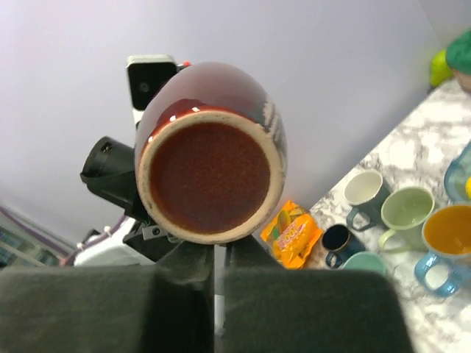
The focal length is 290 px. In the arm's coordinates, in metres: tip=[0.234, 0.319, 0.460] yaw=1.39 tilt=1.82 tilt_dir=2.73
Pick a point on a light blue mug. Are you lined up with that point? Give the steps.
Light blue mug: at (447, 229)
Spot straight below the gripper: below the picture
Offset right in the picture ≈ 0.111 m
Offset up in the picture ≈ 0.209 m
Picture right, in the arm's axes = (cos(yaw), sin(yaw)) = (cos(1.39), sin(1.39)) = (0.180, 0.984)
Picture up, in the arm's axes = (-sin(yaw), cos(yaw)) = (-0.984, 0.180)
Move = offset right * picture right + offset up * picture up = 0.111 * (0.180, 0.984) + 0.209 * (-0.984, 0.180) = (-0.186, 0.147) m
Target = tip + move = (0.234, 0.319) + (-0.186, 0.147) = (0.048, 0.466) m
Length of the move = sqrt((-0.186)^2 + 0.147^2) = 0.237 m
Lined up (within 0.02 m)? 0.237 >= 0.02, so no
